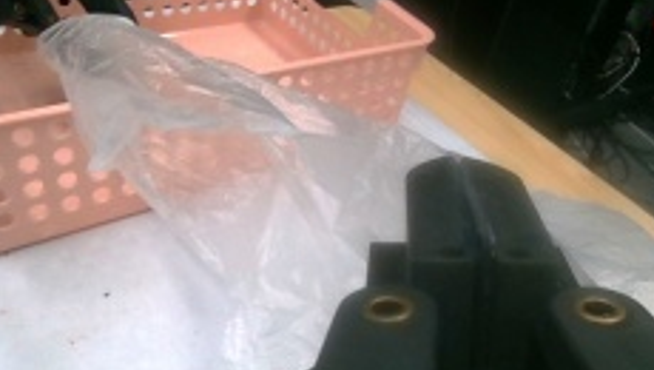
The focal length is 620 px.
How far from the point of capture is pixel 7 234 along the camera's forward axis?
0.321m

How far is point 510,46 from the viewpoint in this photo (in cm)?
144.1

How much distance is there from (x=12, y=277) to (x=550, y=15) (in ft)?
4.555

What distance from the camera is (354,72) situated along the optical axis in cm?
38.0

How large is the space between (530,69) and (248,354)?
4.595 ft

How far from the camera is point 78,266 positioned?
1.080 feet

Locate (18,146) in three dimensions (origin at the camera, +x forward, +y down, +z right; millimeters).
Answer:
(292, -17, -134)

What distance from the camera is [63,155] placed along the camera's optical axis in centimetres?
30.9

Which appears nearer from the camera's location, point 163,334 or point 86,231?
point 163,334

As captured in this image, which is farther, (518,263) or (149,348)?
(149,348)

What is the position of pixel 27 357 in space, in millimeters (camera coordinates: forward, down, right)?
(286, 75, -129)

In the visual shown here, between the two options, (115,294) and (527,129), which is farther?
(527,129)

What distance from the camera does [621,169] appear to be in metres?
1.675

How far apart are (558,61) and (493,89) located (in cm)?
21.2

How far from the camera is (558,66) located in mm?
1566

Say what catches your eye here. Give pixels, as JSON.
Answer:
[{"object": "clear plastic bag", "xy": [231, 160]}]

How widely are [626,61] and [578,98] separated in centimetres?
17.9

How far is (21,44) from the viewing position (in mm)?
470
